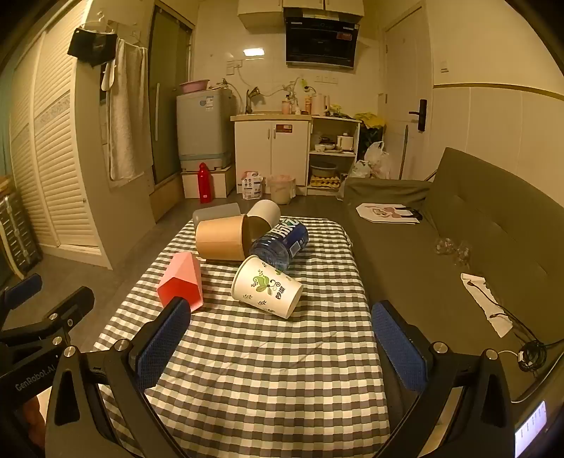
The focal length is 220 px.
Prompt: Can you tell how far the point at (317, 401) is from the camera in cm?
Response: 18.2 centimeters

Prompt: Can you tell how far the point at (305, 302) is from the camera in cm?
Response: 31.5 centimeters

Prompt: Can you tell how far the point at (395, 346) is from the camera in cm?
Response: 7.5 centimeters

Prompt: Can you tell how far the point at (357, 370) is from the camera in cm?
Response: 21.1 centimeters

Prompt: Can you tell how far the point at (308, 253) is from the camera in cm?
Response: 43.0 centimeters

